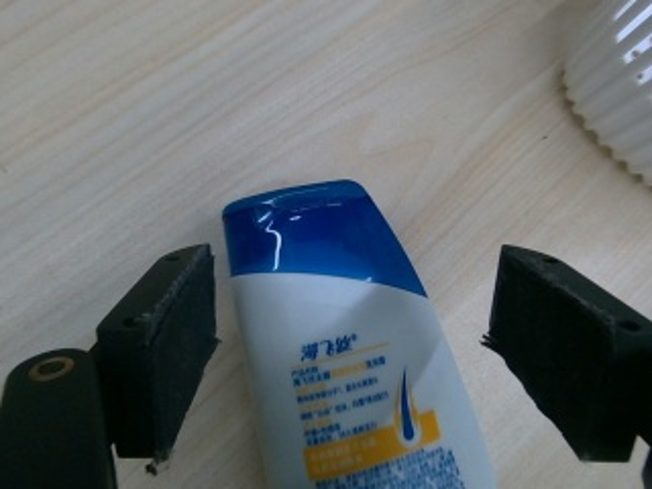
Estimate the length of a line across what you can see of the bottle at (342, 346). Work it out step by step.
True size ≈ 5.1 cm
Edges: (249, 363), (442, 329)
Size in pixels = √((442 - 249)² + (363 - 329)²) = 196 px
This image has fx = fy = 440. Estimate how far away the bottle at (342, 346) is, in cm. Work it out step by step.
Distance = focal length × true size / size in pixels = 440 × 5.1 / 196 = 11.4 cm
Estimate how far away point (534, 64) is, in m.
0.17
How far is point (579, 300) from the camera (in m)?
0.07
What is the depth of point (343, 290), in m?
0.11
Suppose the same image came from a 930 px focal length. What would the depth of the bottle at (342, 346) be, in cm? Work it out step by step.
Distance = focal length × true size / size in pixels = 930 × 5.1 / 196 = 24.2 cm
